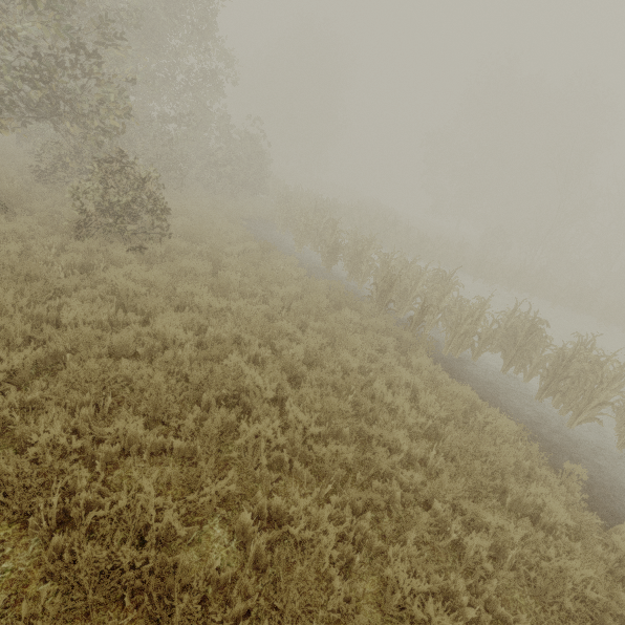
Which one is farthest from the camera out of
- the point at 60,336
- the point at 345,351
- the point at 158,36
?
the point at 158,36

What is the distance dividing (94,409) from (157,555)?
2294 mm

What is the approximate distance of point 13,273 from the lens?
258 inches

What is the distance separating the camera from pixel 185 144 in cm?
1614

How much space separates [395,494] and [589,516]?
2.91 metres

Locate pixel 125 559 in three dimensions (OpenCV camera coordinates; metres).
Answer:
(-1.51, 2.00, 2.71)

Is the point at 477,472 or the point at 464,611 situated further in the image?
the point at 477,472

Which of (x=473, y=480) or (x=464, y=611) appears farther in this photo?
(x=473, y=480)

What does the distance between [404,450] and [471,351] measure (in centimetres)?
645

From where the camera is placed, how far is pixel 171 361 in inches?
217

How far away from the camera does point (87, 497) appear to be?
10.9 feet

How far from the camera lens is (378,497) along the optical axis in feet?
13.2

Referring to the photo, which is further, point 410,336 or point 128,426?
point 410,336

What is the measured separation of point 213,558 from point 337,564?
126cm

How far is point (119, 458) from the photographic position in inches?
158

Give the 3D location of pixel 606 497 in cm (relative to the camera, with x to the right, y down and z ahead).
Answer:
(528, 332, 588)

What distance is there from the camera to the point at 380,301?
985cm

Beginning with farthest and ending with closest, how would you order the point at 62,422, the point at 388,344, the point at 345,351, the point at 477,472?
the point at 388,344 > the point at 345,351 > the point at 477,472 > the point at 62,422

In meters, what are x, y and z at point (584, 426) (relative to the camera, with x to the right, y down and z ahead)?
(6.72, 2.81, 8.12)

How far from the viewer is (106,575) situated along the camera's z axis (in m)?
2.99

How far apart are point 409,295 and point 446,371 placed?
119 inches
